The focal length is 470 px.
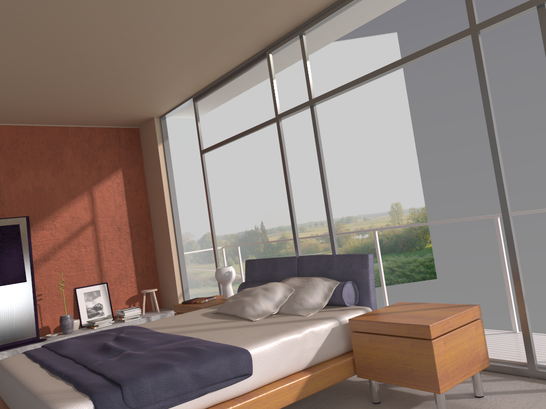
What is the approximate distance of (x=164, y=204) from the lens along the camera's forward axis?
704 centimetres

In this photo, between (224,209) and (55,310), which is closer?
(55,310)

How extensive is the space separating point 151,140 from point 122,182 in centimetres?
79

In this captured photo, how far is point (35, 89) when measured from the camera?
527 centimetres

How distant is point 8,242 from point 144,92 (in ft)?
8.21

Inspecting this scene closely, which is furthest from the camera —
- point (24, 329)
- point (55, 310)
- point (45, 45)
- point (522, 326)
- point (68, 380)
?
point (55, 310)

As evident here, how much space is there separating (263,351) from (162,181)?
466cm

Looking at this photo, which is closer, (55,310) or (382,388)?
(382,388)

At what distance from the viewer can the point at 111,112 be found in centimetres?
652

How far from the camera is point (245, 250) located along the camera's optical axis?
2385 centimetres

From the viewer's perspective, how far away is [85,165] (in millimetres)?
6941

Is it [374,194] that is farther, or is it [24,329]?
[374,194]

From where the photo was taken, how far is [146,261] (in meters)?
7.31

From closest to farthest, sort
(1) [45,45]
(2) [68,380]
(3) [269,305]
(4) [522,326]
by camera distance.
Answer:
(2) [68,380]
(4) [522,326]
(3) [269,305]
(1) [45,45]

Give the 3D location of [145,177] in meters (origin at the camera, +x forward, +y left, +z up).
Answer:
(7.49, 2.01, 0.43)

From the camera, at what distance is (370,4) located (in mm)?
4375

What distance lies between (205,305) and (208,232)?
63.3ft

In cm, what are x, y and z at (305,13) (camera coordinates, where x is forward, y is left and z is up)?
(436, -30, 176)

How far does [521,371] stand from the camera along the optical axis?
320cm

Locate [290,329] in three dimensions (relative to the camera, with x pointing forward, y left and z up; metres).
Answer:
(3.06, -0.11, -0.81)

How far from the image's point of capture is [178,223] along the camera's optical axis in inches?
278

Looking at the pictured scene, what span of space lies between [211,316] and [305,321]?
1.13 m

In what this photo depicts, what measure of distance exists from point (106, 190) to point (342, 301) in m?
4.72
